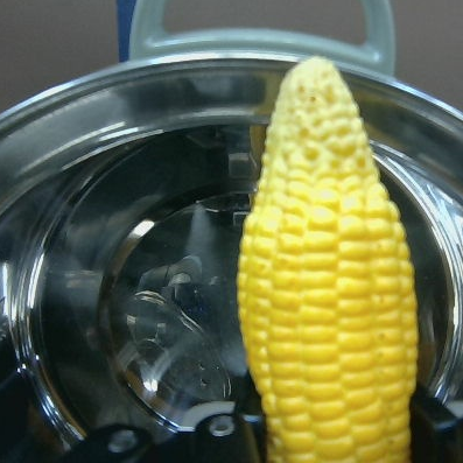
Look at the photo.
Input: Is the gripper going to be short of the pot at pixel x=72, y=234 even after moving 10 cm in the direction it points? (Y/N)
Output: N
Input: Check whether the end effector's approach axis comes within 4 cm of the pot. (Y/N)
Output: N
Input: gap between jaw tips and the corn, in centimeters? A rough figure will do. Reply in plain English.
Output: Right now, the corn is 6 cm from the gripper tips.
